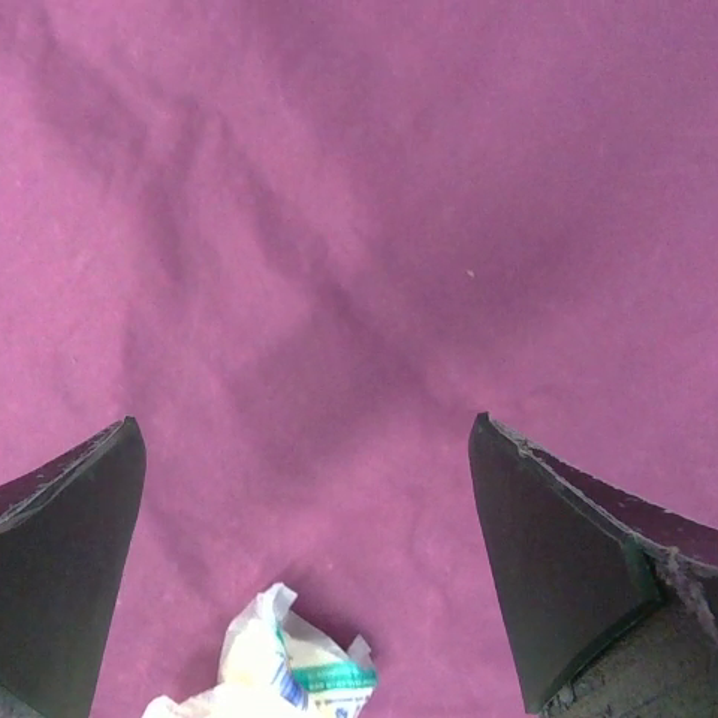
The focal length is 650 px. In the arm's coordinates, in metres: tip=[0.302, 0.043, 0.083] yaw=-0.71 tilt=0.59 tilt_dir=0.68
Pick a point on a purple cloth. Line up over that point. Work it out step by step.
Purple cloth: at (295, 228)
Where the gripper would land: (281, 347)
Offset right in the picture ≈ 0.005 m
Offset up in the picture ≈ 0.040 m
Picture right, in the arm's axes = (cos(yaw), sin(yaw)) = (cos(-0.71), sin(-0.71)) = (0.758, -0.652)
Picture up, in the arm's axes = (-sin(yaw), cos(yaw)) = (0.652, 0.758)
Move = offset right · picture right + offset up · picture up = 0.005 · (0.758, -0.652) + 0.040 · (0.652, 0.758) = (0.030, 0.027) m
Target = tip + move = (0.302, 0.043) + (0.030, 0.027) = (0.332, 0.070) m
Length of the move = √(0.030² + 0.027²) = 0.040 m
Lined up before moving (within 0.02 m)? 0.040 ≥ 0.02, so no
